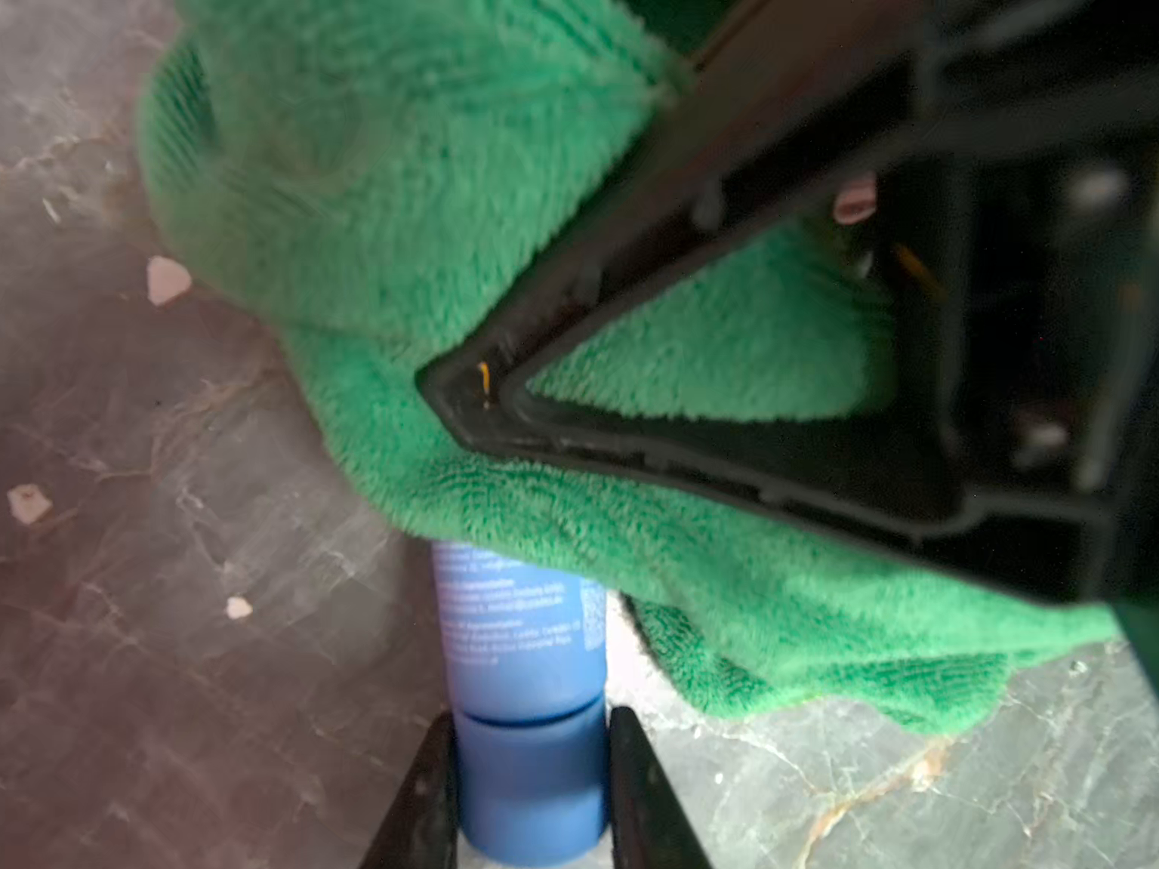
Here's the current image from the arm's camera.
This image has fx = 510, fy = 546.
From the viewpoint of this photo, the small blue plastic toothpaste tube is 8.2 centimeters away.
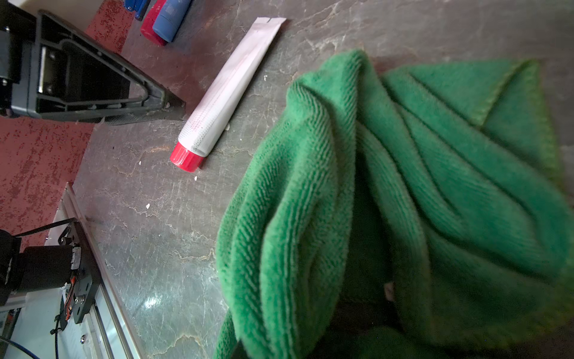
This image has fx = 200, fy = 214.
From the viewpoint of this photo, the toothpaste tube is 19.8 centimeters away.
